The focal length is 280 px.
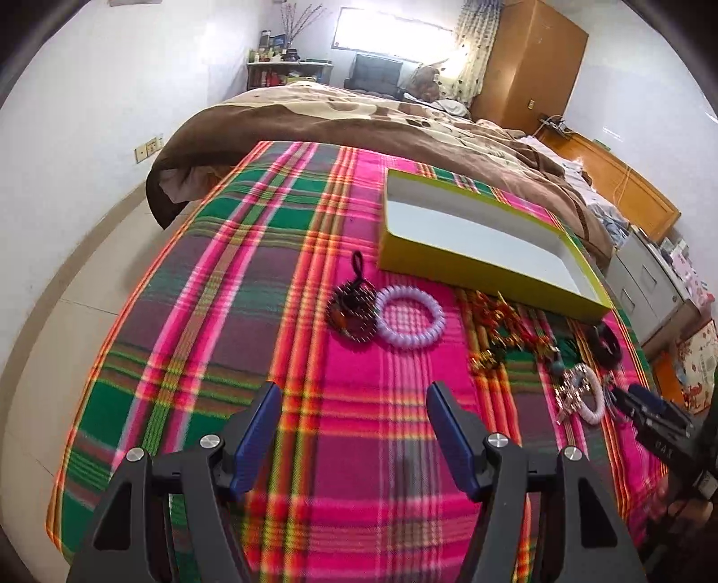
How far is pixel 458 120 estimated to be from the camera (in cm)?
114.1

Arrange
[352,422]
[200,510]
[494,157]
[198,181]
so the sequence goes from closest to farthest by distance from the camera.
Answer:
[200,510] < [352,422] < [198,181] < [494,157]

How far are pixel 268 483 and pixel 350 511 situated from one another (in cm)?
4.1

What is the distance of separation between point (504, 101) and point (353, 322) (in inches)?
98.56

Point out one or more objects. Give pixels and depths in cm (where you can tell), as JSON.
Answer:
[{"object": "dark bead bracelet", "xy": [352, 310]}, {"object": "lilac coil bracelet", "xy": [411, 319]}, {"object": "shallow yellow-green box", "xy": [471, 264], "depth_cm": 19.9}]

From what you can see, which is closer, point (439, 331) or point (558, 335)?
point (439, 331)

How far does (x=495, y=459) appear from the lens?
0.221 ft

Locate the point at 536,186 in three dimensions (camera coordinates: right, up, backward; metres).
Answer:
(0.684, 0.481, -0.795)

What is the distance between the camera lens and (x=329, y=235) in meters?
0.234

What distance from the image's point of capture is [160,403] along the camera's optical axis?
117 millimetres

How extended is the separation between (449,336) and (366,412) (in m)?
0.084

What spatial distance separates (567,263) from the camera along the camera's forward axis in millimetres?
299

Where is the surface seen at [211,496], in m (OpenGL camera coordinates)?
(-0.036, -0.045, -0.050)

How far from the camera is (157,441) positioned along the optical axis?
0.341 feet

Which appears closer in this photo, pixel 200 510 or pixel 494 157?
pixel 200 510

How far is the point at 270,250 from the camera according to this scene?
208 mm

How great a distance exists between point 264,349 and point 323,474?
0.257 feet

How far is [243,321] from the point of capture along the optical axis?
16.4 cm
